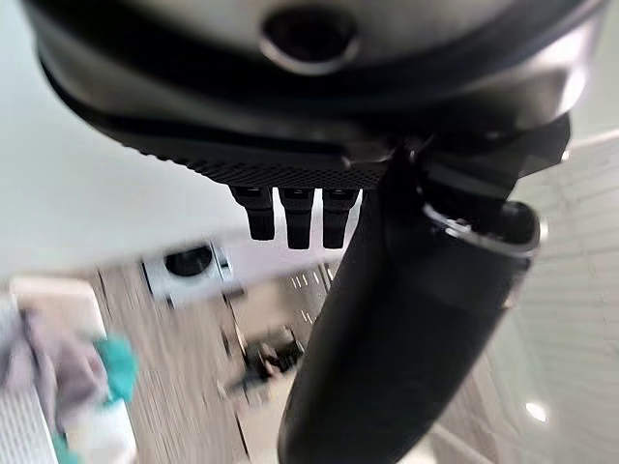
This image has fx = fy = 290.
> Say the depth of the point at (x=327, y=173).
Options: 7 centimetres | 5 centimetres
7 centimetres
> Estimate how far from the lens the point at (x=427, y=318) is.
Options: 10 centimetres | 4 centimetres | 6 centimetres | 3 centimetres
6 centimetres
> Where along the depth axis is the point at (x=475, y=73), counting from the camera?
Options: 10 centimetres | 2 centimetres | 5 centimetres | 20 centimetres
5 centimetres
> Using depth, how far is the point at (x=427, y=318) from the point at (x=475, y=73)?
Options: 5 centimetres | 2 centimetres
5 centimetres
